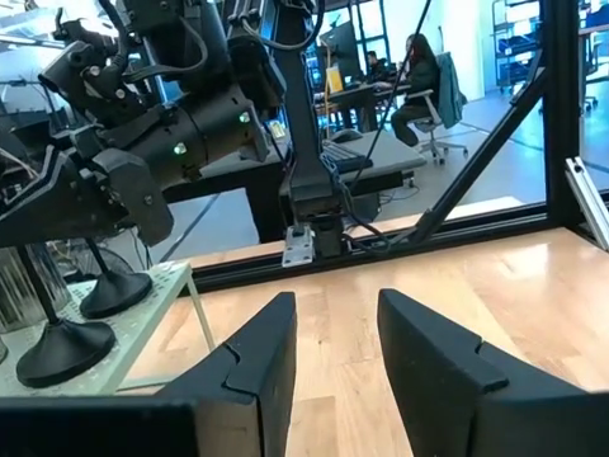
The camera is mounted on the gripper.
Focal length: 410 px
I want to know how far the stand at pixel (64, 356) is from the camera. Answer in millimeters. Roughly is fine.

282 millimetres

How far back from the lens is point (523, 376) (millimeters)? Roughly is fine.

62 millimetres

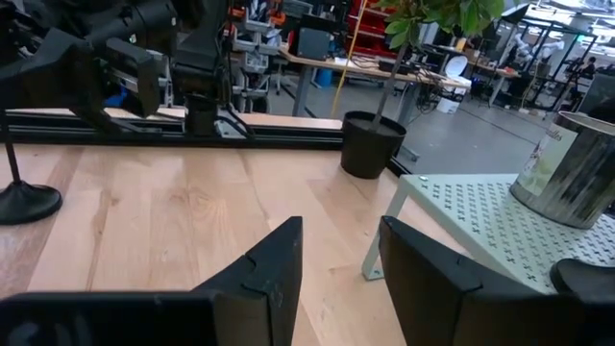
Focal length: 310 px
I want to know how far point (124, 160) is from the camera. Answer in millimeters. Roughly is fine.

458 millimetres

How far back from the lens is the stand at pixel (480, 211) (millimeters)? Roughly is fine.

270 millimetres

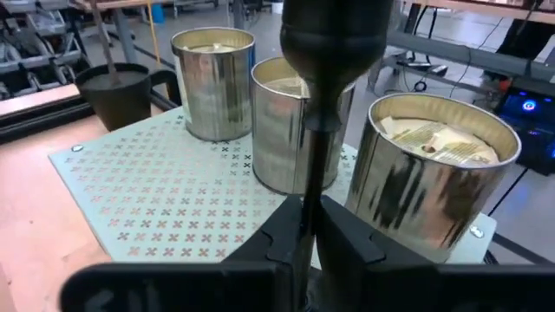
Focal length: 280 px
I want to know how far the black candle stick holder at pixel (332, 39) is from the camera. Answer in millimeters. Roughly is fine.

67 millimetres

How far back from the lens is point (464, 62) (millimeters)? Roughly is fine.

2044 millimetres

